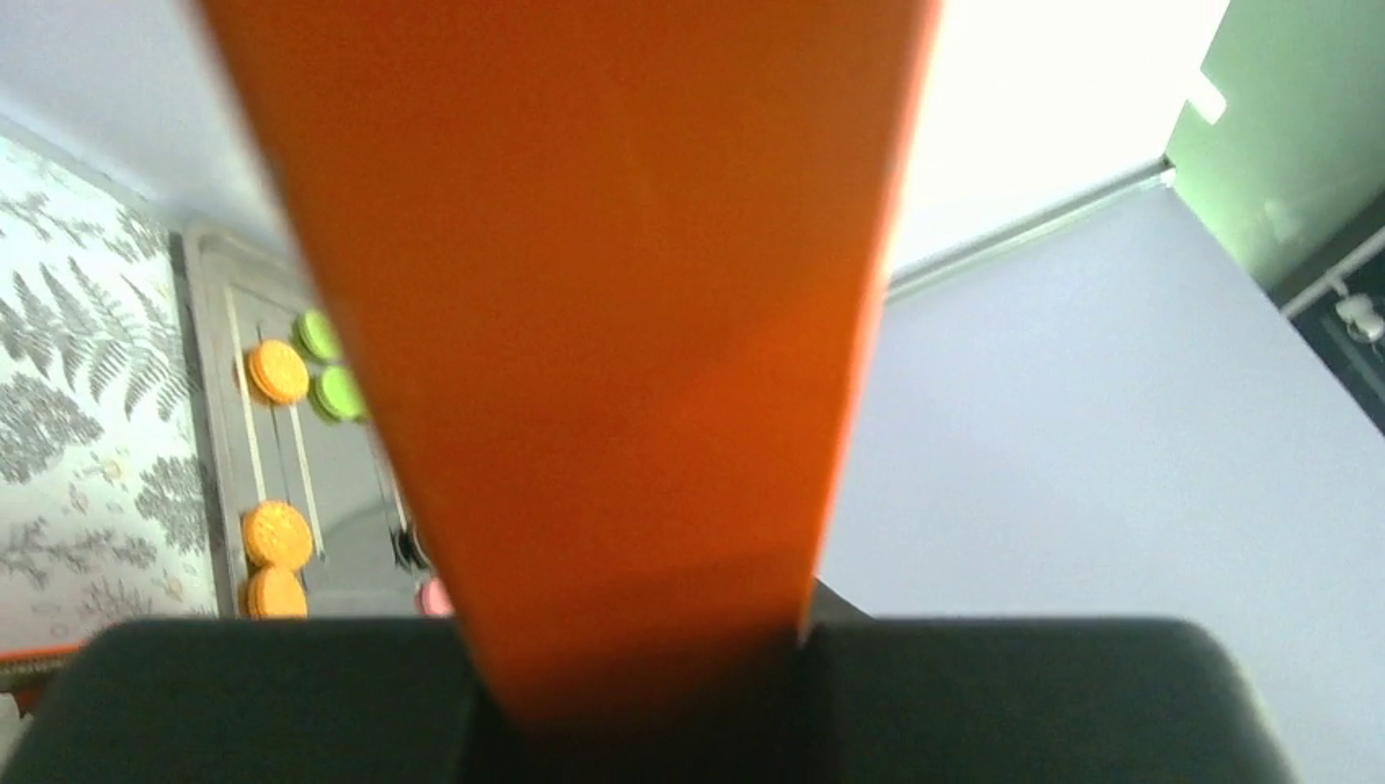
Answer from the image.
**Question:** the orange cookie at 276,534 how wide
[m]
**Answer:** 0.042

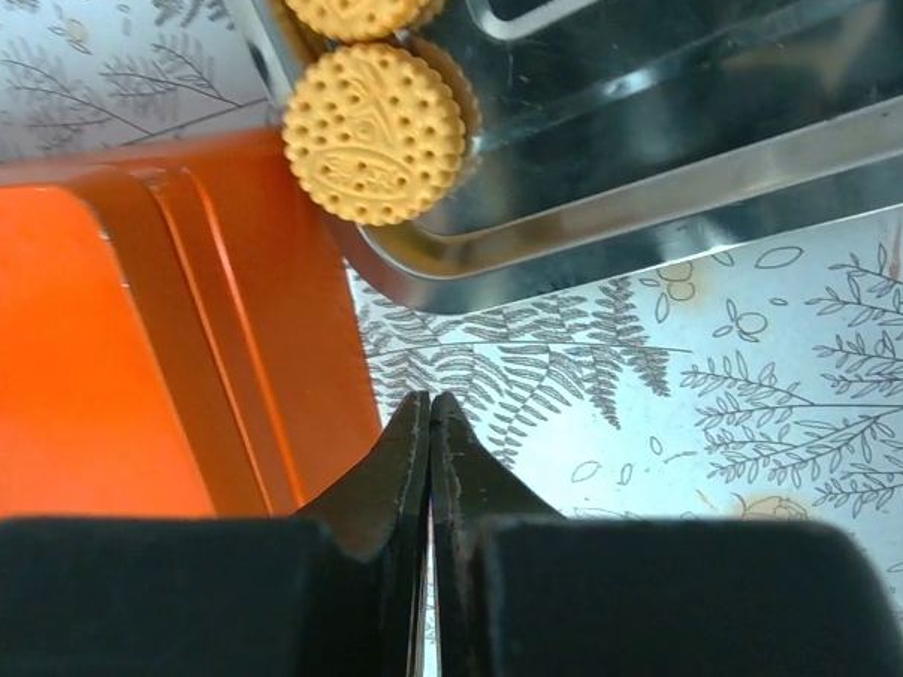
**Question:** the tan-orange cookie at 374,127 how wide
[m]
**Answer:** 0.049

